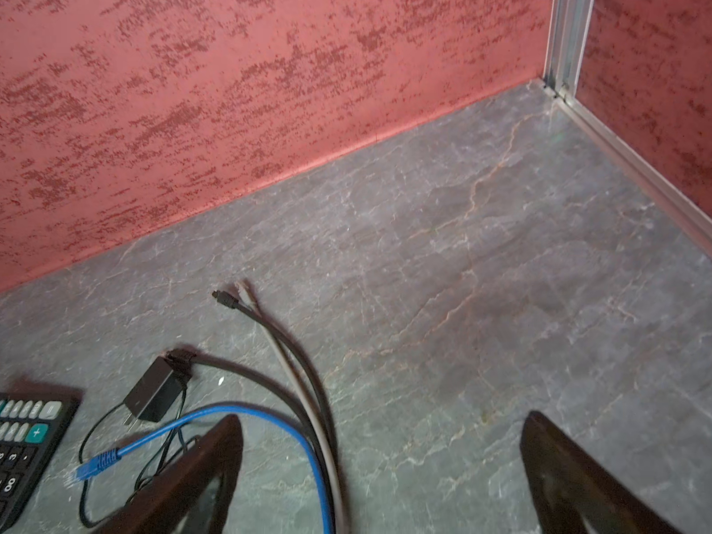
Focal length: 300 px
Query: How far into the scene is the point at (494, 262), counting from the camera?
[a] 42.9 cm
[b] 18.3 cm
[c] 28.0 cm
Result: [c] 28.0 cm
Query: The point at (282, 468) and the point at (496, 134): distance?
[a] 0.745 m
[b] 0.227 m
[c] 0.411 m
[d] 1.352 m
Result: [c] 0.411 m
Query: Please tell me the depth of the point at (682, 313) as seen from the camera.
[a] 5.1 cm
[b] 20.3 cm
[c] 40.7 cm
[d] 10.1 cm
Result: [b] 20.3 cm
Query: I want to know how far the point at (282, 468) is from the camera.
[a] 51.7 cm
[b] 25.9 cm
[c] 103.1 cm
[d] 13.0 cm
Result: [b] 25.9 cm
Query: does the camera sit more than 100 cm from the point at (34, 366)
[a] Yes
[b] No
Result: [b] No
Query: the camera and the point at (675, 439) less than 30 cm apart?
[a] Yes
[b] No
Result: [a] Yes
